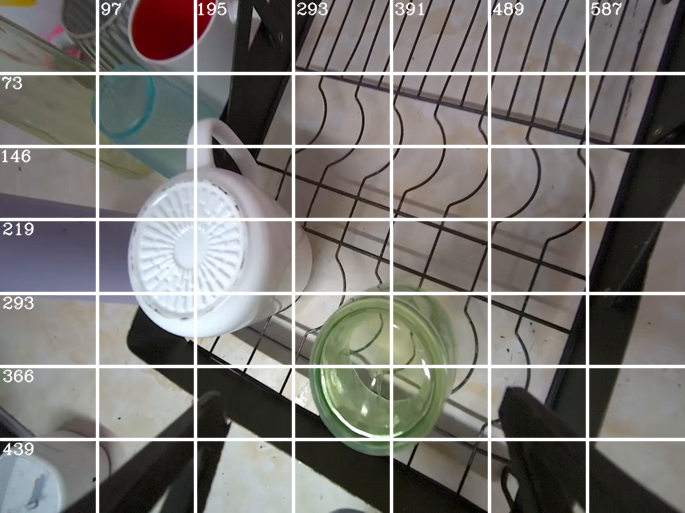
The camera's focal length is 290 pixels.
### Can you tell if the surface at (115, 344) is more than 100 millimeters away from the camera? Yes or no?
yes

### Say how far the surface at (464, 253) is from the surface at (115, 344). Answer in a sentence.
The direct distance between the surface at (464, 253) and the surface at (115, 344) works out to 355 millimeters.

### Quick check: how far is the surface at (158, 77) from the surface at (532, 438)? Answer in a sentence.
In the real scene, the surface at (158, 77) and the surface at (532, 438) are separated by 294 millimeters, point to point.

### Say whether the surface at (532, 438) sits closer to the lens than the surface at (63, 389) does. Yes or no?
yes

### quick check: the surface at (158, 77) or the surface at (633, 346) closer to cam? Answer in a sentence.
The nearer to the camera, of the surface at (158, 77) and the surface at (633, 346), is the surface at (633, 346).

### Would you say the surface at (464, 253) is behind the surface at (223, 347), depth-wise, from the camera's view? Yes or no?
no

